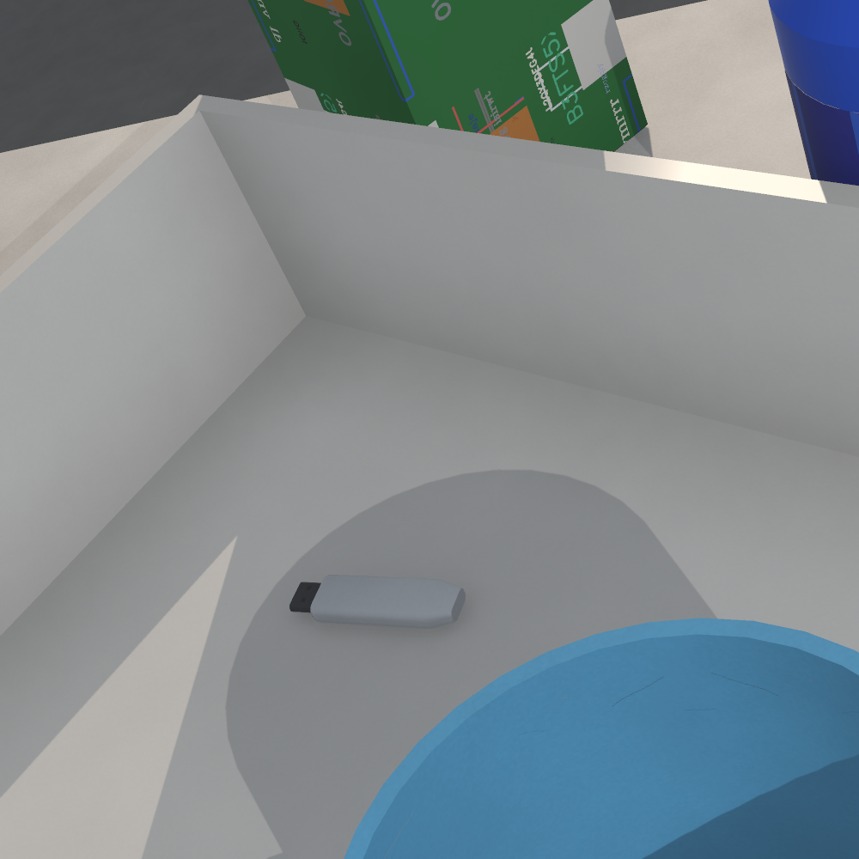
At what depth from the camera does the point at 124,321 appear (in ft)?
1.403

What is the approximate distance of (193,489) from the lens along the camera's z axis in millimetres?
436

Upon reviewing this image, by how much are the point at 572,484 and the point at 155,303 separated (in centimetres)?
12.4

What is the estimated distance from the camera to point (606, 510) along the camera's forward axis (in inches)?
14.87

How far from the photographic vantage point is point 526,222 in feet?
1.236

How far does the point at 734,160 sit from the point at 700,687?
0.819ft

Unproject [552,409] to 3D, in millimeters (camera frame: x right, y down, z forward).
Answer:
(31, -5, 409)

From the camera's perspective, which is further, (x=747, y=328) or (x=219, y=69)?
(x=219, y=69)

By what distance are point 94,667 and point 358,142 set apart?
0.464 feet

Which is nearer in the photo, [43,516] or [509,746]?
[509,746]

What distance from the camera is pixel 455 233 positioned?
1.304ft

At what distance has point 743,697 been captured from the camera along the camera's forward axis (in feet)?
0.802

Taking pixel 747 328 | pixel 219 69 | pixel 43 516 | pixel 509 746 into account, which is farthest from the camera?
pixel 219 69

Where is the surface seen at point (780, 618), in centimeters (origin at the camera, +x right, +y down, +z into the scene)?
(7.2, 3.9, 33.8)

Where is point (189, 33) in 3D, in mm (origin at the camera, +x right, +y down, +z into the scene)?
(-361, -595, 2487)

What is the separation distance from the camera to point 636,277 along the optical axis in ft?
1.200

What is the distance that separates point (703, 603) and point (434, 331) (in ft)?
0.402

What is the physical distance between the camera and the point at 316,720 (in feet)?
1.189

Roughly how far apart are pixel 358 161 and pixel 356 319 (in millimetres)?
67

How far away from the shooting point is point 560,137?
1.545 ft

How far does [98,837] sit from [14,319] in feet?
0.416

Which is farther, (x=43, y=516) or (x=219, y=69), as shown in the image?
(x=219, y=69)

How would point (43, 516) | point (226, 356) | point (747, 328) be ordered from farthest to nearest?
point (226, 356) > point (43, 516) > point (747, 328)
